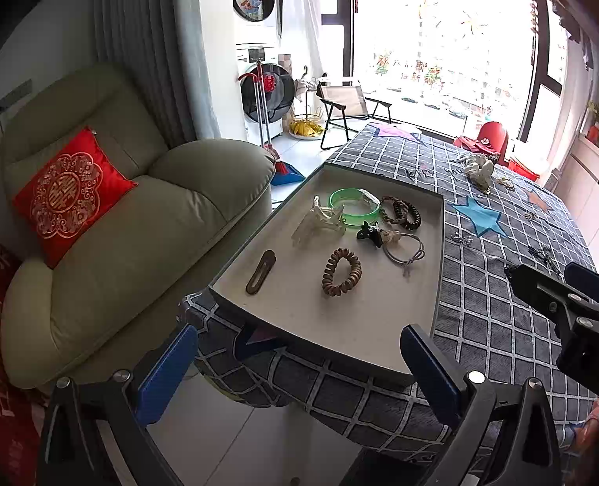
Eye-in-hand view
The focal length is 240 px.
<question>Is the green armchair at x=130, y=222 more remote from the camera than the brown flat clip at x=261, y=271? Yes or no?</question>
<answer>Yes.</answer>
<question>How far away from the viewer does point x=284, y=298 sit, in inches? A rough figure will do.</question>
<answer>10in from the camera.</answer>
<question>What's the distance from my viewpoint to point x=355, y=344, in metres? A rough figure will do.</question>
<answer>Maybe 0.21m.</answer>
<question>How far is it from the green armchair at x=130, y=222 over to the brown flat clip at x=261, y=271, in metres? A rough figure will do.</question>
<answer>Best guess: 0.45m.</answer>
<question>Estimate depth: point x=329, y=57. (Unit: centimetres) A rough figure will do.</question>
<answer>The depth is 172cm.</answer>
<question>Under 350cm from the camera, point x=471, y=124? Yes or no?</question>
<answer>Yes.</answer>
